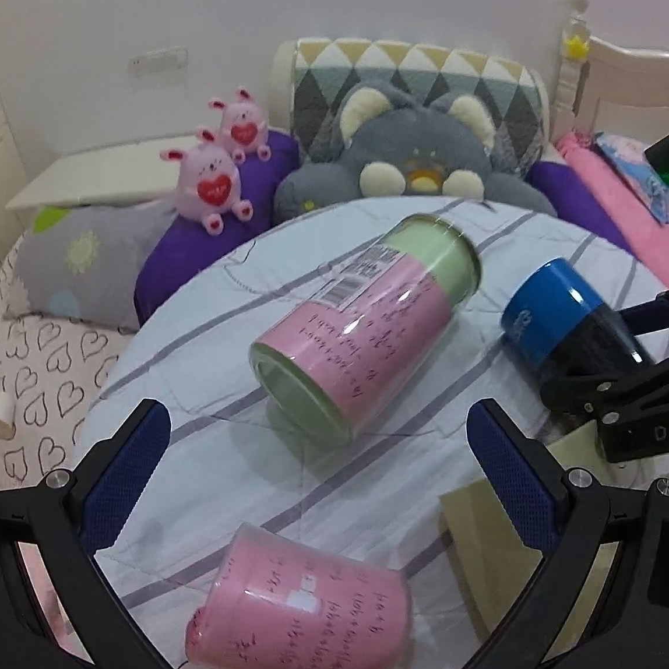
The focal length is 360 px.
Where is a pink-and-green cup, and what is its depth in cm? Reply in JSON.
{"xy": [365, 323], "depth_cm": 15.5}
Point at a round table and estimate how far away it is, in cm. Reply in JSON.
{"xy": [219, 334], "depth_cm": 22.9}
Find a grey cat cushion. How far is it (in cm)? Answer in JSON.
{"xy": [411, 165], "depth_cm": 70.9}
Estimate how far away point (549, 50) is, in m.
0.70
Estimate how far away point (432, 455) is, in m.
0.17
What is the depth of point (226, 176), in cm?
52.8
